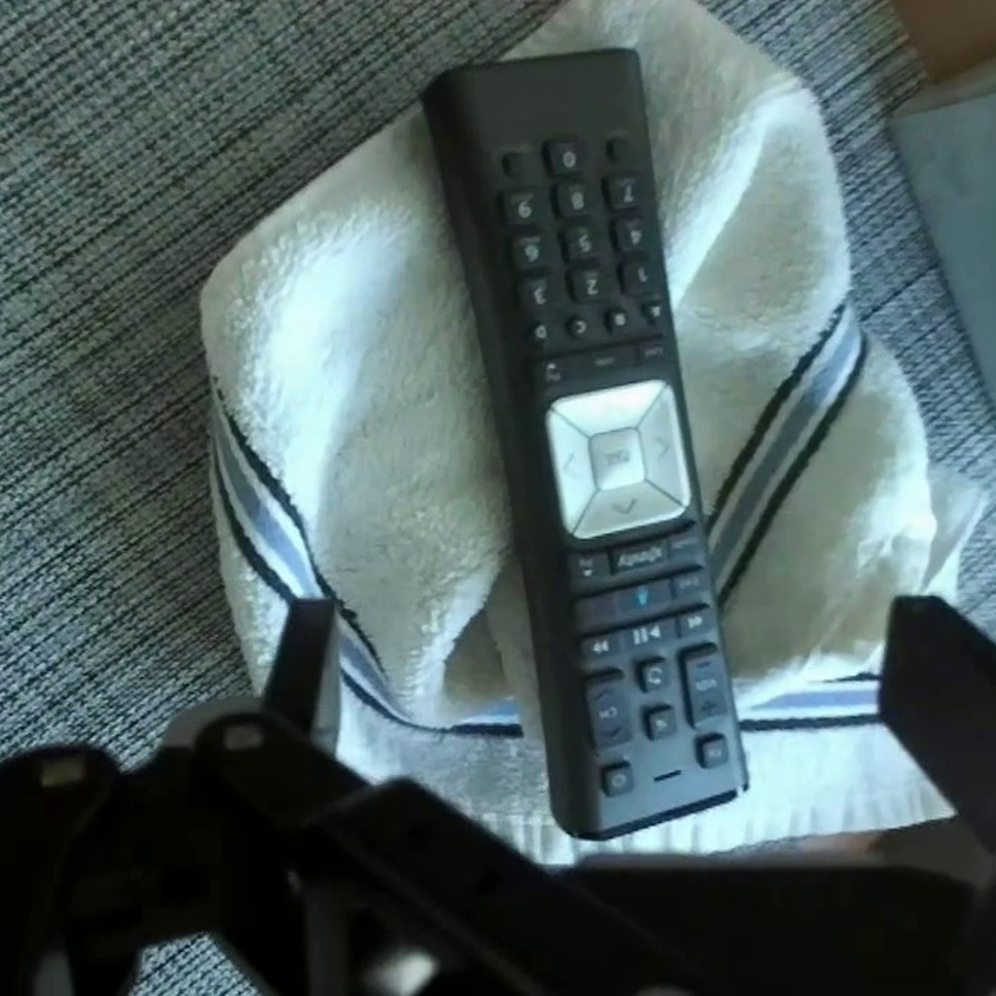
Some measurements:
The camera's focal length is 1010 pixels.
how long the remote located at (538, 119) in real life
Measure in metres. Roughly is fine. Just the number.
0.19
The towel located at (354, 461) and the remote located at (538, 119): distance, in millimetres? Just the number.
93
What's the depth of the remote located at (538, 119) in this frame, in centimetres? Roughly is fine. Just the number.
23
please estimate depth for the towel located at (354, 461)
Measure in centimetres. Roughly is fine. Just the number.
26
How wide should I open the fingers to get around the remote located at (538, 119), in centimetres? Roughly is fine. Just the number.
5
